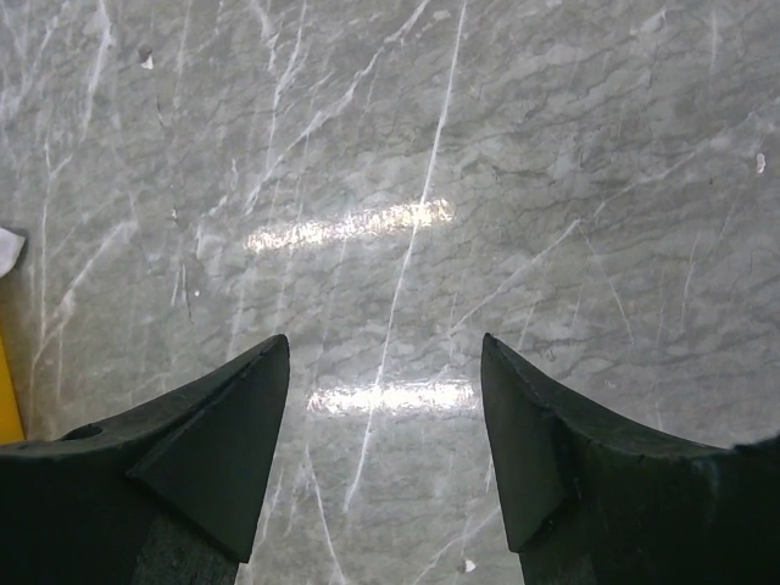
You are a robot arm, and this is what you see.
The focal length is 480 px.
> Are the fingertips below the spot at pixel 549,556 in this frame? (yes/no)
no
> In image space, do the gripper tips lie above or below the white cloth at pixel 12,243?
below
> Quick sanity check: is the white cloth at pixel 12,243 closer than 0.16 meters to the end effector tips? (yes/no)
no
